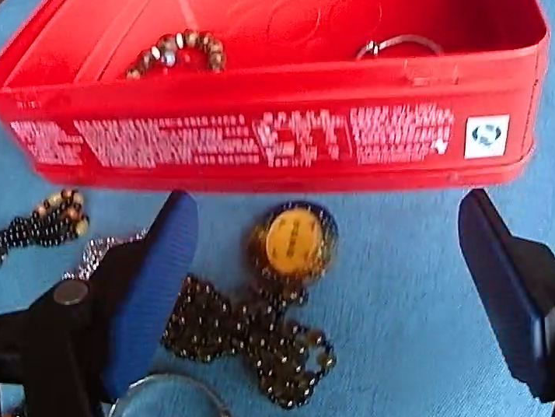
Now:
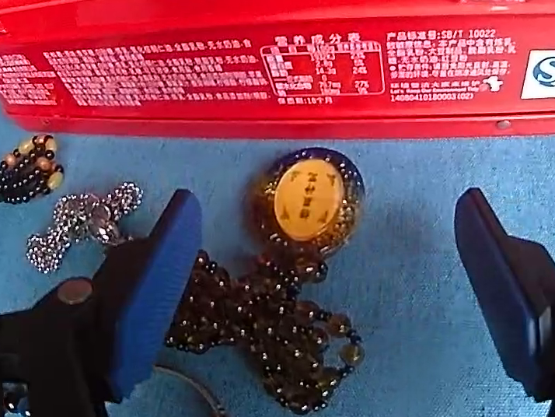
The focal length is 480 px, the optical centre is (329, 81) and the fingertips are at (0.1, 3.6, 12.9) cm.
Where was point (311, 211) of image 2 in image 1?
[295, 250]
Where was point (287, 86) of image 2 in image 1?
[274, 152]
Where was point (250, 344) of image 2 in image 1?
[247, 354]
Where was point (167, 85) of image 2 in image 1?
[178, 150]
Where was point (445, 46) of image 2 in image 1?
[397, 119]
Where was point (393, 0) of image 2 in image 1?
[354, 85]
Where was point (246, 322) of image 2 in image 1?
[243, 337]
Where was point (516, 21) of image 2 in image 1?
[453, 98]
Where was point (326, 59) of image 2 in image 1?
[304, 131]
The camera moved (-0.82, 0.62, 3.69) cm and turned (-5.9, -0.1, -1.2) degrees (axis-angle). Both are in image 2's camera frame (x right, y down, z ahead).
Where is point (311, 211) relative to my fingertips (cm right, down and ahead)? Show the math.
Match in image 1: (295, 250)
Lens distortion: too large to triangulate
Estimated depth ≈ 13.8 cm
Right of the camera = (x − centre x) × depth / focal length = (311 − 329) × 13.8 / 480 = -0.5 cm
Down from the camera = (y − centre y) × depth / focal length = (211 − 81) × 13.8 / 480 = 3.7 cm
Offset = (right, down, depth) − fingertips = (-0.5, 3.7, 13.8) − (0.1, 3.6, 12.9) = (-0.6, 0.1, 0.9) cm
Between the fingers? maybe
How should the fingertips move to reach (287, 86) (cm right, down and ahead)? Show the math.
Match in image 1: (274, 152)
Lens distortion: small
With the camera's turn undone = (274, 152) rotated by (5.9, 0.1, 1.2) degrees = (274, 101)
Disparity in y = 101 − 86 = 15 px
Pixels from centre = 101 − 81 = 20 px
Depth = (focal length × move down − pixels from centre × move ahead) / disparity = (480 × 0.62 − 20 × 3.69) / 15 = (297.6 − 73.8) / 15 = 223.8 / 15 = 14.9 cm
Right of the camera = (x − centre x) × depth / focal length = (287 − 329) × 14.9 / 480 = -1.3 cm
Down from the camera = (y − centre y) × depth / focal length = (86 − 81) × 14.9 / 480 = 0.2 cm
Offset = (right, down, depth) − fingertips = (-1.3, 0.2, 14.9) − (0.1, 3.6, 12.9) = (-1.4, -3.4, 2.0) cm
Between the fingers? no
